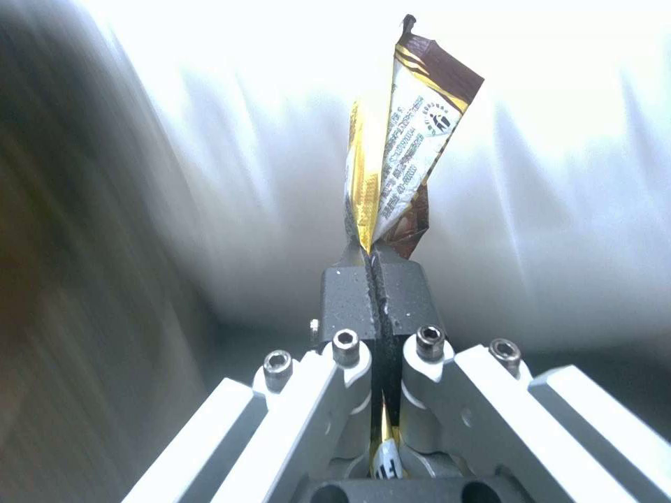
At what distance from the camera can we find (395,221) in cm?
12.7

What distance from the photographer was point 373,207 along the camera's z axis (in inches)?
4.91

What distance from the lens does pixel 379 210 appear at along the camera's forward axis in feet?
0.419

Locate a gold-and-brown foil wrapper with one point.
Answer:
(402,133)
